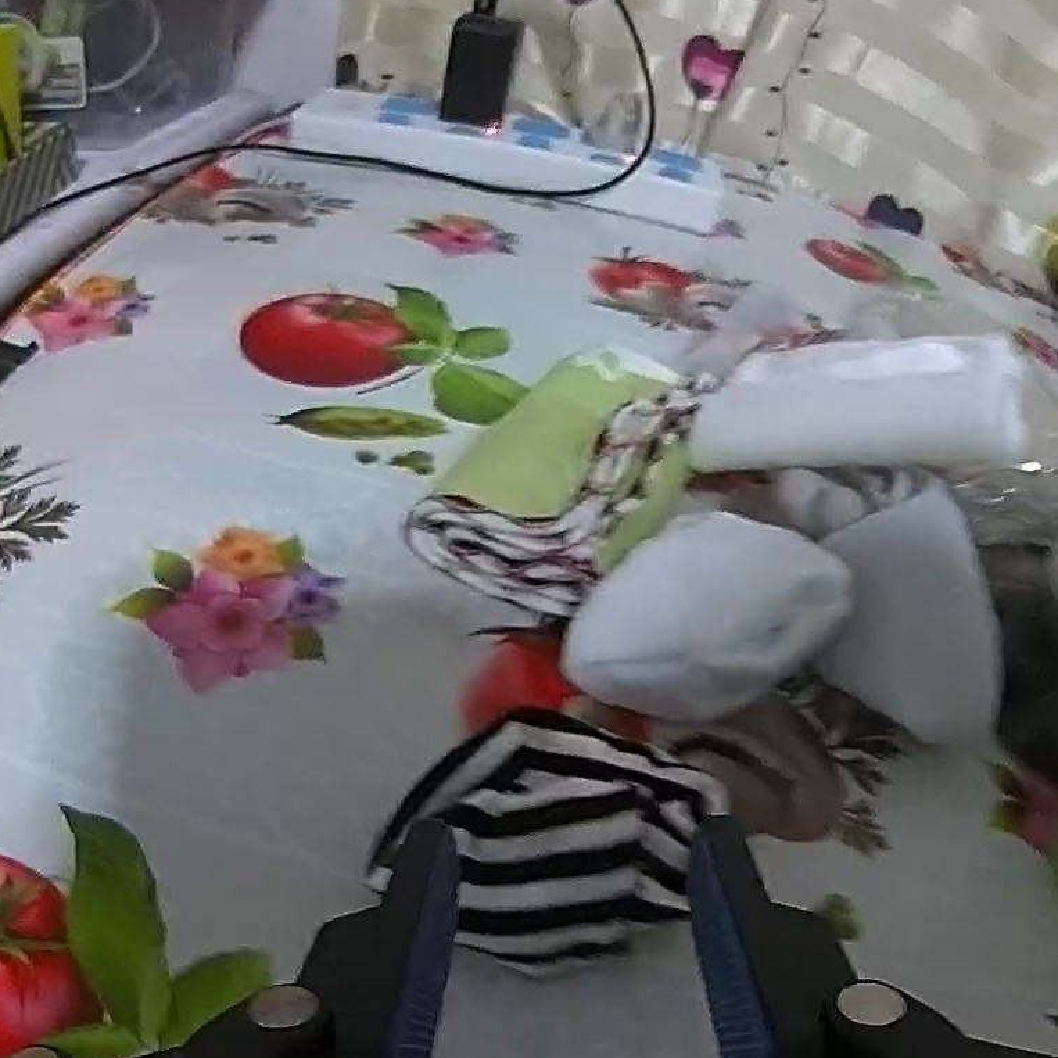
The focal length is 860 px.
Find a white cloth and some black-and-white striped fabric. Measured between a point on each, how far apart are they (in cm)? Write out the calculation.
White cloth: pixel (718, 609), depth ≈ 19.7 cm
Black-and-white striped fabric: pixel (571, 821), depth ≈ 16.3 cm
Gap across the image ≈ 5.4 cm
Depth gap = 19.7 - 16.3 = 3.4 cm
Distance = √(gap across the image² + depth gap²) = √(5.4² + 3.4²) = 6.4 cm
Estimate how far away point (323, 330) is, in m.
0.304
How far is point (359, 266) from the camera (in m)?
0.345
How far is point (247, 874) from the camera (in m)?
0.168
